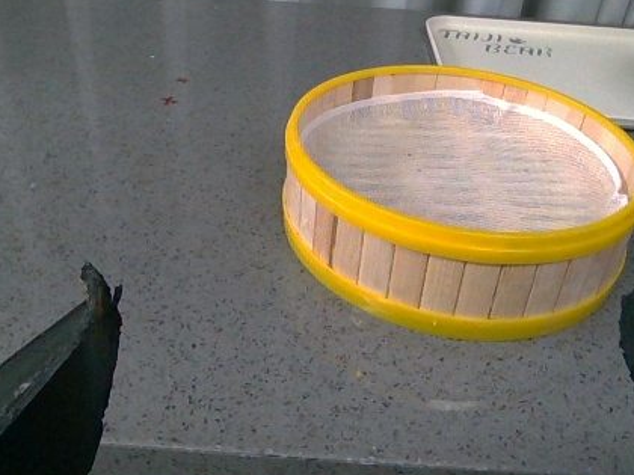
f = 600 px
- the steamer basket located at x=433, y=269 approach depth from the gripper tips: 16 cm.
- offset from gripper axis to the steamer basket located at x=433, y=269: 5 cm right, 11 cm down.
